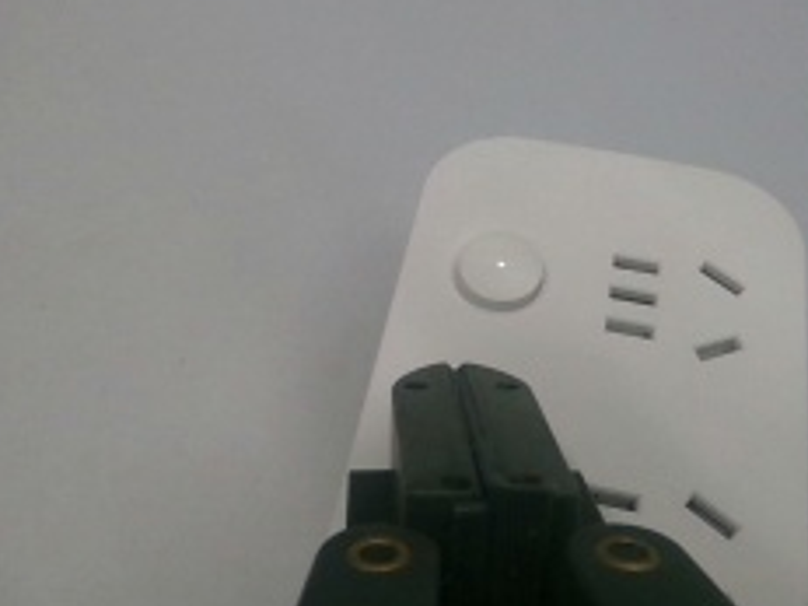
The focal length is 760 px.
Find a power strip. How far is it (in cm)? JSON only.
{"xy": [676, 369], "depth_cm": 11.8}
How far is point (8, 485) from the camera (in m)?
0.145
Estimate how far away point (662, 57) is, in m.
0.198
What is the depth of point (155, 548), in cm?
13.9
